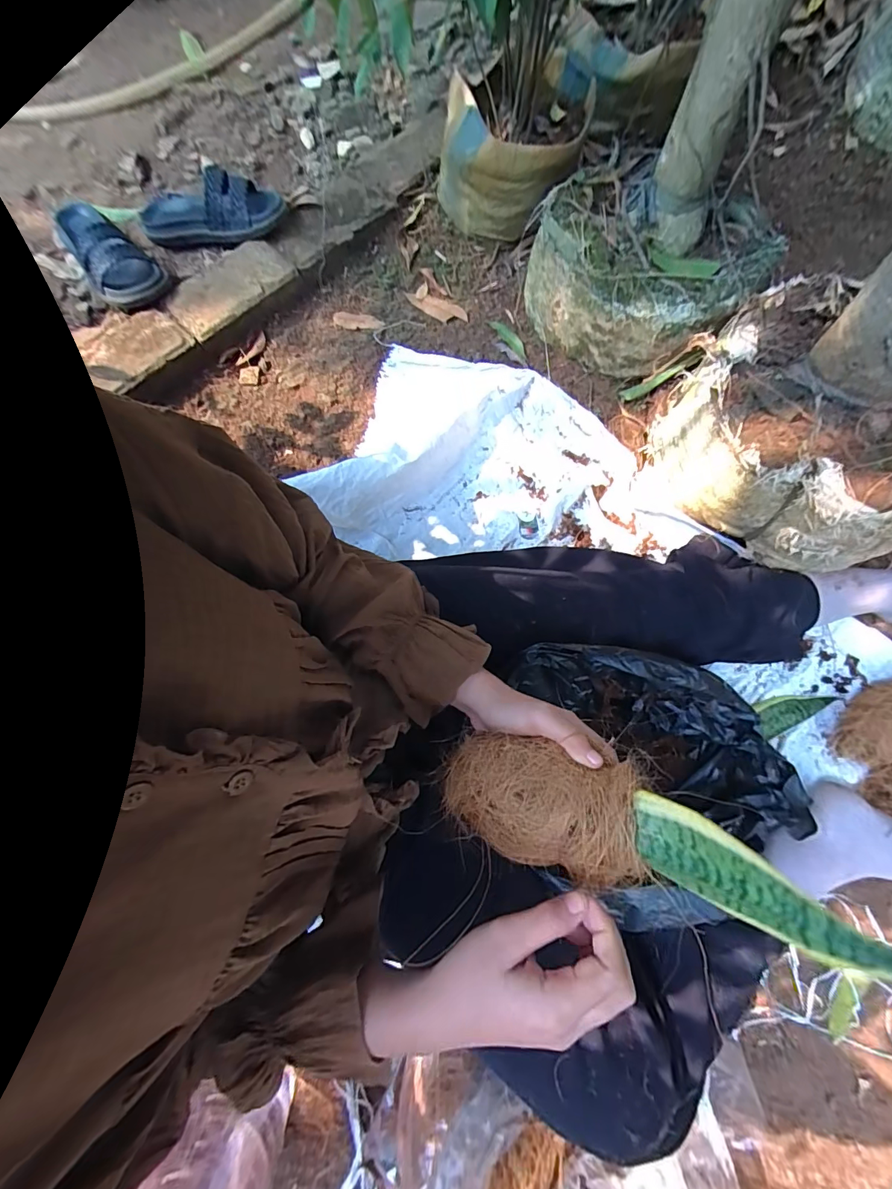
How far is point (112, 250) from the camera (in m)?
0.666
